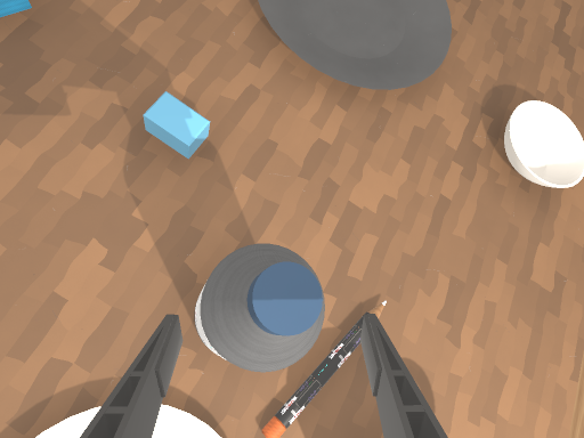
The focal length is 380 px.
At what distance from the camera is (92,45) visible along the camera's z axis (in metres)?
0.32

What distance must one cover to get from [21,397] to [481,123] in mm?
471

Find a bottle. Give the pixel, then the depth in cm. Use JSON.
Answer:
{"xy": [269, 305], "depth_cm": 15.4}

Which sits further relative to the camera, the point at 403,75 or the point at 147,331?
the point at 403,75

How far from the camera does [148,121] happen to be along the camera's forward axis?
0.961ft

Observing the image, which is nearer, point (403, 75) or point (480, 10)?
point (403, 75)

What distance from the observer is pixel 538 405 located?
34.1 centimetres

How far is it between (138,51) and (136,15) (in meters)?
0.04

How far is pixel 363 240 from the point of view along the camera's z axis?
1.110ft

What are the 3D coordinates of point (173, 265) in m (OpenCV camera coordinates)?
(-0.089, 0.035, 0.289)

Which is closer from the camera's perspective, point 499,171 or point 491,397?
point 491,397

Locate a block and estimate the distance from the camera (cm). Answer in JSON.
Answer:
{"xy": [176, 124], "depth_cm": 29.2}

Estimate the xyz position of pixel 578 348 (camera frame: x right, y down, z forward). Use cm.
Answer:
(27.8, 12.6, 37.0)

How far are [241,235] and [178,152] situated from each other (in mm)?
86

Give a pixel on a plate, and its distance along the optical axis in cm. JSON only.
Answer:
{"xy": [365, 38], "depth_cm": 40.0}

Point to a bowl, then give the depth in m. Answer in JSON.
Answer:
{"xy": [544, 145], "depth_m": 0.427}

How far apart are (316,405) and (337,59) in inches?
12.21

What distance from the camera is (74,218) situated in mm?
279

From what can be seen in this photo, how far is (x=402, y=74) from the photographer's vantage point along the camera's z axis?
384mm

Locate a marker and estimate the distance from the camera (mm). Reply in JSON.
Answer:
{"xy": [317, 379], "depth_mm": 283}

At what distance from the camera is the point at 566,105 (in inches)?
18.28

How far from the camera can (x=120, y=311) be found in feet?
0.89
